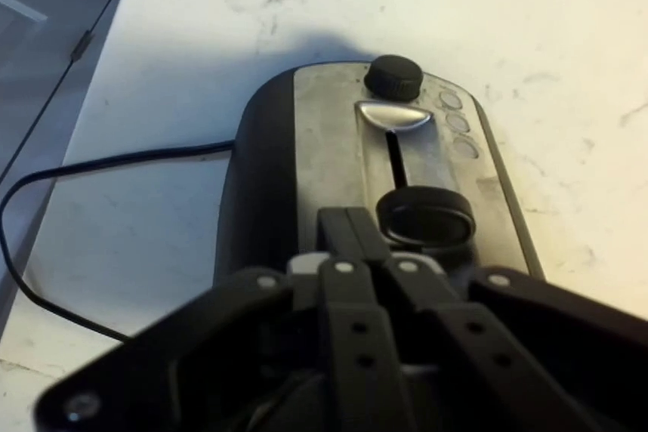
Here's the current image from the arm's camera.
The direction the toaster lever must move sideways to be horizontally centred in the image is left.
The vertical direction in the picture that takes the silver crescent to the toaster lever is down.
Shifting the silver crescent seen at <396, 115> onto where the black dial seen at <395, 78> is means going, along the camera's axes, 0 millimetres to the left, 19 millimetres up and 1 millimetre forward.
